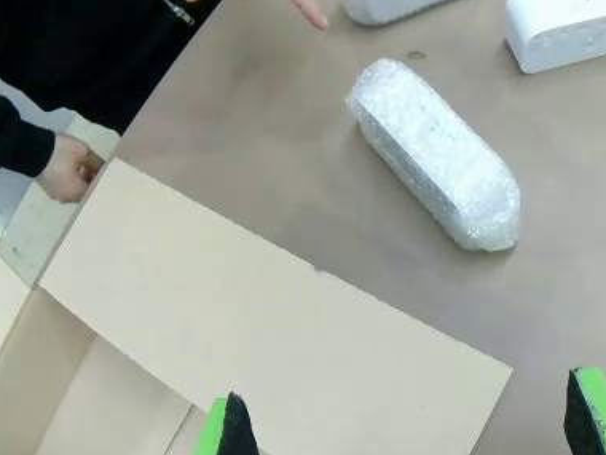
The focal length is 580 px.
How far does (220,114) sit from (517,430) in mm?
400

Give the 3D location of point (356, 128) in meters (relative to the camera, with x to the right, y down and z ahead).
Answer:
(0.048, -0.091, 0.523)

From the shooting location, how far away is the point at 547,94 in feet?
1.58

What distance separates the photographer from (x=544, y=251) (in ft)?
1.45

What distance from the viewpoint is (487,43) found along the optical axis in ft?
1.69

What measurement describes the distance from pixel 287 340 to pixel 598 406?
0.27m

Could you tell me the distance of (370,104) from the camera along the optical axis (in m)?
0.44

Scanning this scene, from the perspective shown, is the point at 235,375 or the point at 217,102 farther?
the point at 217,102

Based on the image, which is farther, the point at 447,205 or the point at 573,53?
the point at 573,53

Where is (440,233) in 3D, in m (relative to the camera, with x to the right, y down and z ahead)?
(0.114, 0.005, 0.471)

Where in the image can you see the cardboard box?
[139, 372]

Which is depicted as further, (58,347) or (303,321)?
(58,347)

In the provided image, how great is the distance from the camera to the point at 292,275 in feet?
1.25

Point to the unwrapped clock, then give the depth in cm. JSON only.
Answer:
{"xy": [582, 19], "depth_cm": 42.0}

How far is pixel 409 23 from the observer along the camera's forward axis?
0.55 m

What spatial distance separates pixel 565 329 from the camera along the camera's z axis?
41.8cm

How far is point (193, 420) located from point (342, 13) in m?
0.42

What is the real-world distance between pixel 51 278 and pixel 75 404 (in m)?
0.15

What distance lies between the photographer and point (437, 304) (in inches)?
17.82
